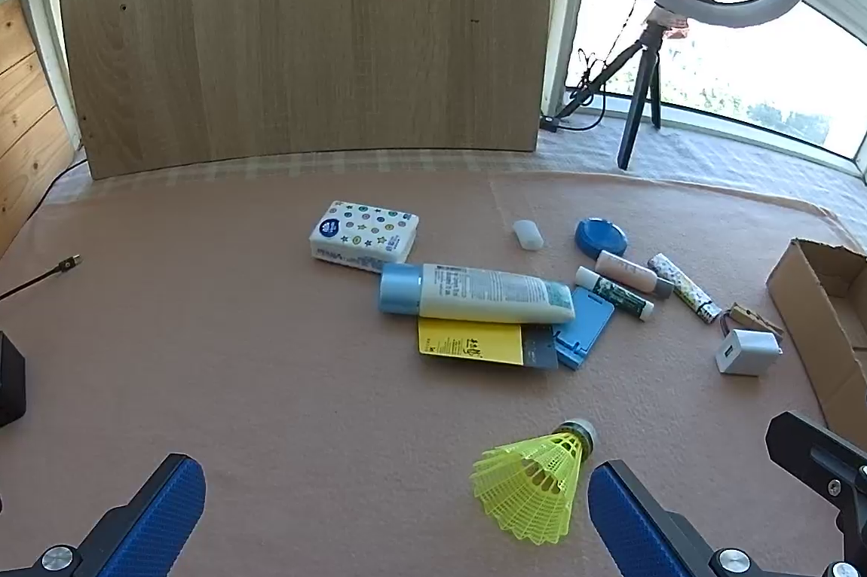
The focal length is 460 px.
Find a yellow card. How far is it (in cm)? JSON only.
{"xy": [442, 337], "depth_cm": 31.8}
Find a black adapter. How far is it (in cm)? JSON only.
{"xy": [7, 395], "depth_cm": 25.5}
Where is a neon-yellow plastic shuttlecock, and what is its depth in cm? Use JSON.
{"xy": [522, 483], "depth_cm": 22.9}
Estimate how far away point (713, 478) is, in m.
0.252
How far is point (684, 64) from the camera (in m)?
0.563
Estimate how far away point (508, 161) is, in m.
0.494
